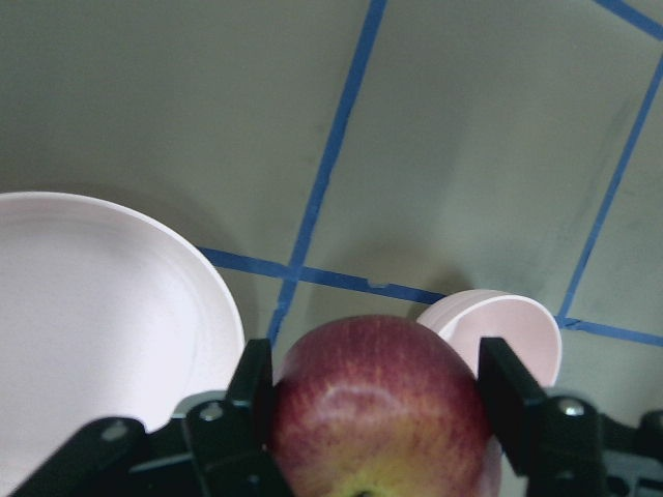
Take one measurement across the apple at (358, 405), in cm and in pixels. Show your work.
Physical span ≈ 5.9 cm
Endpoints: (276, 405), (482, 405)
Span in pixels = 482 − 276 = 206 px
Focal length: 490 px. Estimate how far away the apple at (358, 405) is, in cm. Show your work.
Distance from the camera = focal length × physical span ÷ span in pixels = 490 × 5.9 ÷ 206 = 14.0 cm
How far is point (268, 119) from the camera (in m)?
0.282
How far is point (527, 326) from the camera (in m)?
0.345
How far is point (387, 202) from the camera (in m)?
0.324
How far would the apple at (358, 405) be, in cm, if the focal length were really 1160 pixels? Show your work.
Distance from the camera = focal length × physical span ÷ span in pixels = 1160 × 5.9 ÷ 206 = 33.2 cm
